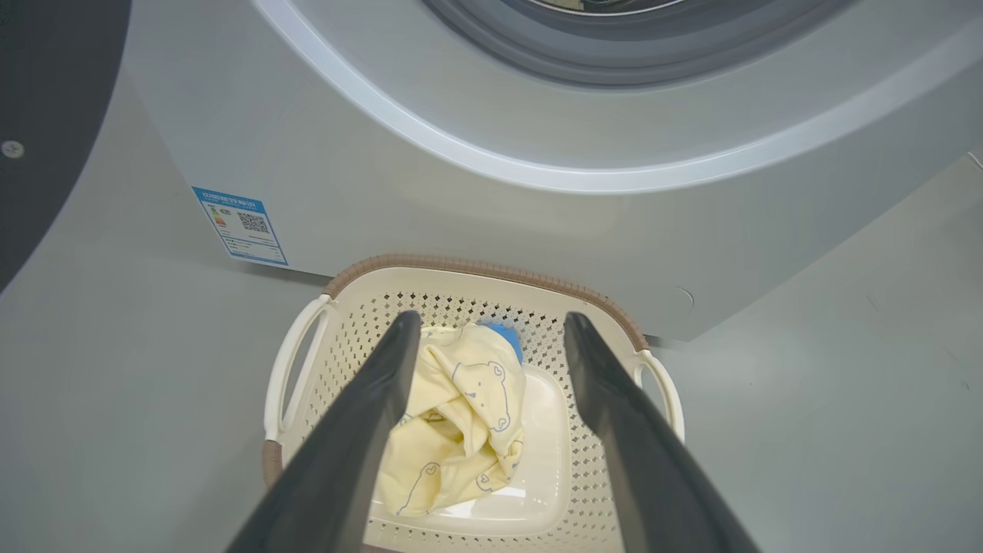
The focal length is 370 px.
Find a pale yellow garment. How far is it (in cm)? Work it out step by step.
Pixel: (451, 454)
Edge pixels: (435, 507), (491, 329)
Apparent size = sqrt((491 - 435)**2 + (507 - 329)**2) = 187 px
Actual size ~ 18.1 cm
Depth = focal length * actual size / apparent size = 370 * 18.1 / 187 = 35.8 cm
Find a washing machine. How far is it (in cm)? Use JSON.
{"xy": [643, 148], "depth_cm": 29.7}
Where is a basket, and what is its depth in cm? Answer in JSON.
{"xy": [551, 513], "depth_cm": 38.8}
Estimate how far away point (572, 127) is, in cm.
28.9
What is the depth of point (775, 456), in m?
0.500
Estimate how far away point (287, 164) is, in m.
0.319
